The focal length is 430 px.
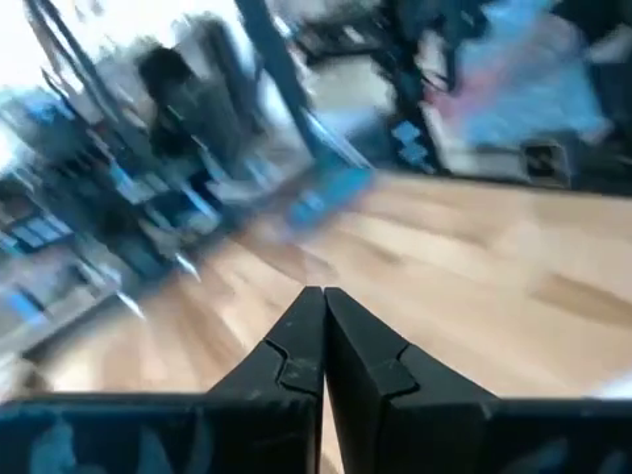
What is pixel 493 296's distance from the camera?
0.35m

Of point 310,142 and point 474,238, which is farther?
point 310,142

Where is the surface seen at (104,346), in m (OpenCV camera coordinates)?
(-0.296, 0.154, 0.577)

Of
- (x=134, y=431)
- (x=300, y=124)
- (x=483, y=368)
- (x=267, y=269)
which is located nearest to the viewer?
(x=134, y=431)

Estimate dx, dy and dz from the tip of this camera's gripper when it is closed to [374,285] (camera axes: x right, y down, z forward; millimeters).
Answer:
(55, 28, 324)

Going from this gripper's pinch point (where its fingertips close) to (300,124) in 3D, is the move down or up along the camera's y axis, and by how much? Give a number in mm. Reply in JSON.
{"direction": "up", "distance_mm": 224}

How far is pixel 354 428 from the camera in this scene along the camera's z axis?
76 mm

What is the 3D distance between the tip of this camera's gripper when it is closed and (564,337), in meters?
0.24

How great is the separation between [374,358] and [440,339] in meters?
0.28

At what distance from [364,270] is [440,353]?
6.28 inches

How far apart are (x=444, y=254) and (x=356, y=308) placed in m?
0.36

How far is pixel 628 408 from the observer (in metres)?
0.04

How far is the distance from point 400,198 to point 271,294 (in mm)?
224

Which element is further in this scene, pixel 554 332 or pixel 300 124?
pixel 300 124

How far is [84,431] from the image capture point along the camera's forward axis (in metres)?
0.03

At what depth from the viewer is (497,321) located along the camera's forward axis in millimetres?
324

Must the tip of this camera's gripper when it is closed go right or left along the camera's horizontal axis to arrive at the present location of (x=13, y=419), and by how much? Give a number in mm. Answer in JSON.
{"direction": "left", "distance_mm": 27}

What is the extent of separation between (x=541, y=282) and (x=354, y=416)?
310 mm

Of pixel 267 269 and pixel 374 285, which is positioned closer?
pixel 374 285

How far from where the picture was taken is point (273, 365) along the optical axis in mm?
66

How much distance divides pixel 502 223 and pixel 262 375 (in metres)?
0.42

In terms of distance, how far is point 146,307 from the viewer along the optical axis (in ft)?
2.09

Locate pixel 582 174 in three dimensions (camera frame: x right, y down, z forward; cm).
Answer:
(23.5, -5.5, 39.1)

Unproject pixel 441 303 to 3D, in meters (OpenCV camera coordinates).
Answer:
(0.106, 0.056, 0.367)

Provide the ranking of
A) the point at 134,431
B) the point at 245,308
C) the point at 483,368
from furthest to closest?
the point at 245,308
the point at 483,368
the point at 134,431

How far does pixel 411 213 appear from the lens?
53.4 cm

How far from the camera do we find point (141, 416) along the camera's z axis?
33mm
